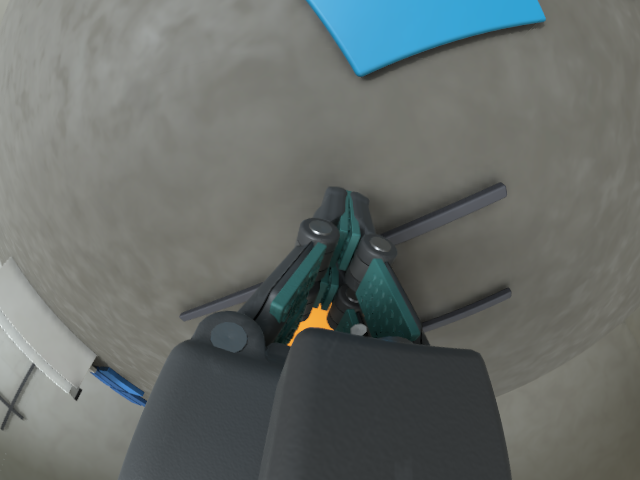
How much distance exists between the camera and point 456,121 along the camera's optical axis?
12.2 centimetres

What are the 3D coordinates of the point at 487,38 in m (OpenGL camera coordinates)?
(0.102, 0.123, -0.087)

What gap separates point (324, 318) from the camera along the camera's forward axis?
0.600ft

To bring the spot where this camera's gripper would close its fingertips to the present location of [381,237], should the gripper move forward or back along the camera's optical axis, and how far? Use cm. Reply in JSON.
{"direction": "back", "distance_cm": 3.7}

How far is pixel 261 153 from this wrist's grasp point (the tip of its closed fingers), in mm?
73

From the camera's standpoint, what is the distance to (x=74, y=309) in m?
0.356

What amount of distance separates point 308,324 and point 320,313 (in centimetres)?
1.8

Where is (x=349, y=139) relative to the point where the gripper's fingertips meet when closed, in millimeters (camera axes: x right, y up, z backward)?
(9, 61, -2)

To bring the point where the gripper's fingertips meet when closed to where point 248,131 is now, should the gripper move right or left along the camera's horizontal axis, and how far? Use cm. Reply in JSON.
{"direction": "left", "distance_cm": 5.3}

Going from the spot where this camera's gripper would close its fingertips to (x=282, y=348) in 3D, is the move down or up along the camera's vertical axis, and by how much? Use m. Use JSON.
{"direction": "down", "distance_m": 0.025}

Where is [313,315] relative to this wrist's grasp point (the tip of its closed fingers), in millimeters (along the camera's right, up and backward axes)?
(-13, -58, -46)

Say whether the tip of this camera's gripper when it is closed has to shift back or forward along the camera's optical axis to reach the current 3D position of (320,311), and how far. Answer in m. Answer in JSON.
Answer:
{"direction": "forward", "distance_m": 0.043}

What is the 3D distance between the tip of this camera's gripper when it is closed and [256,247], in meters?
0.080

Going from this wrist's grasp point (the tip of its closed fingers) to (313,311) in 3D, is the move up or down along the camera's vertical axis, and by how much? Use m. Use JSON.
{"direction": "down", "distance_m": 0.054}

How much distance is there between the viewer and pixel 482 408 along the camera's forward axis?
2.2 centimetres

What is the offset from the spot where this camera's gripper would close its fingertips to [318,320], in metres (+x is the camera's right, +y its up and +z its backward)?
(-0.010, -0.063, -0.049)

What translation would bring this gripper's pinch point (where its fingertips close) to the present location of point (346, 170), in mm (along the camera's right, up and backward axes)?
(8, 44, -13)

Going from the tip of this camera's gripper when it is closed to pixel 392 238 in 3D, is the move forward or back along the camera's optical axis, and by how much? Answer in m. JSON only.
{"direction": "forward", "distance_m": 0.024}

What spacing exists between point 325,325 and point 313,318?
0.041 feet
